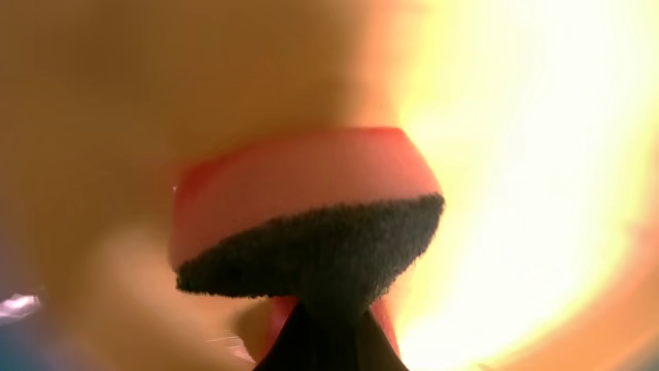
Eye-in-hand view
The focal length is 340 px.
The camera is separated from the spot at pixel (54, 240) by 3 inches.
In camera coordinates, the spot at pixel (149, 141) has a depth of 3 inches.
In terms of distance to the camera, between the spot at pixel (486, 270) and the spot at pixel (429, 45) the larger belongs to the spot at pixel (486, 270).
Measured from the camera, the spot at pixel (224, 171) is 3 inches away.
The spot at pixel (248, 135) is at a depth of 3 inches.
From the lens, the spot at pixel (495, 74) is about 3 inches away.
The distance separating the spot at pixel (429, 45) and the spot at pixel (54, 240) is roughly 4 inches.
